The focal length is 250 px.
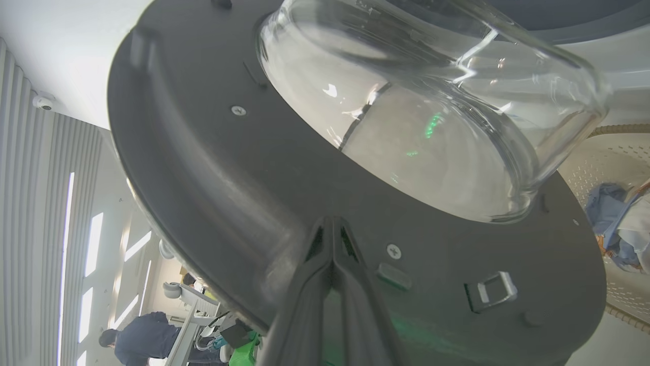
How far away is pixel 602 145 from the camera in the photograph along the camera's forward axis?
366mm

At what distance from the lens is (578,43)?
250 mm

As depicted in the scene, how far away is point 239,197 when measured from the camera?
0.391ft

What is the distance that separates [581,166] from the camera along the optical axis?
386 mm

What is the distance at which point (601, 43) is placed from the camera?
0.793 ft

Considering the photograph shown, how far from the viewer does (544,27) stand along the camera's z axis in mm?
263

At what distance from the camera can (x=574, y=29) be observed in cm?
24.4
